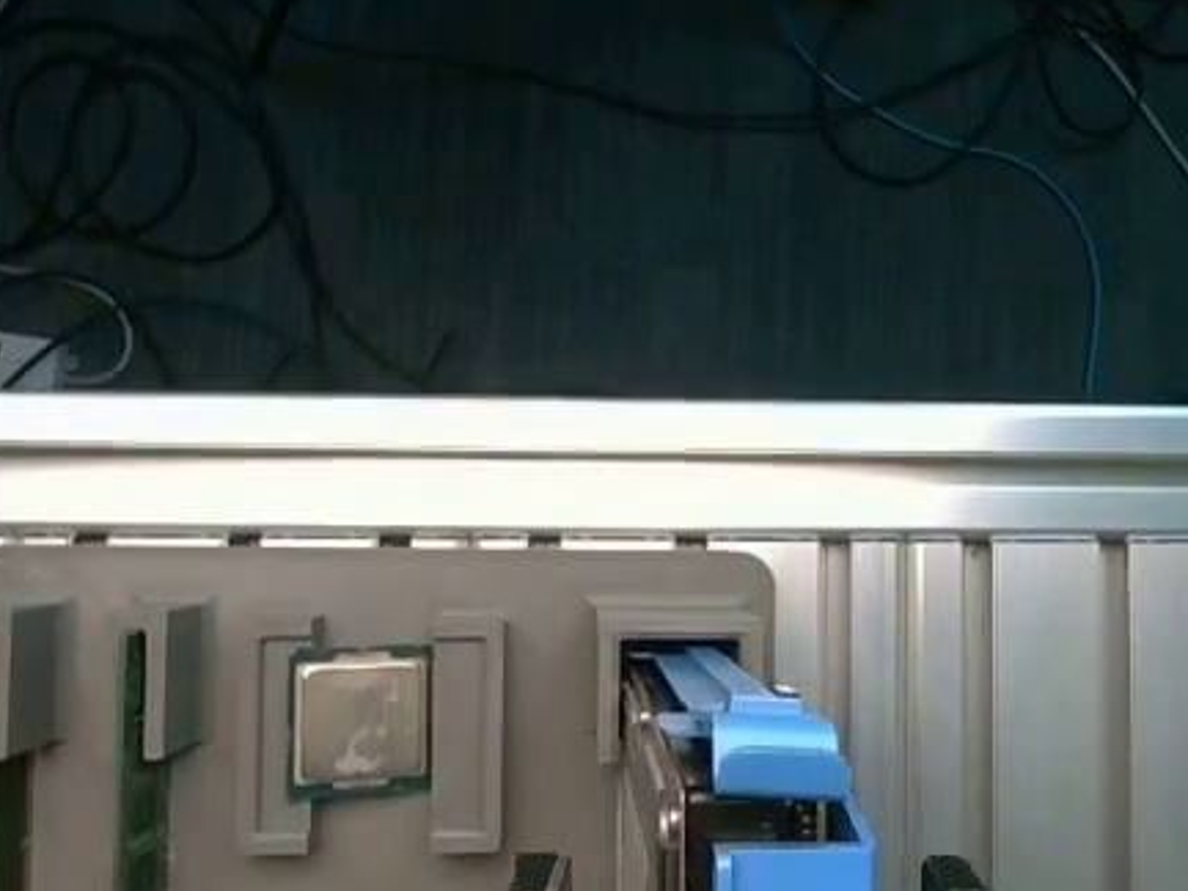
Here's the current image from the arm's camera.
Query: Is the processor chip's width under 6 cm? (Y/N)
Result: Y
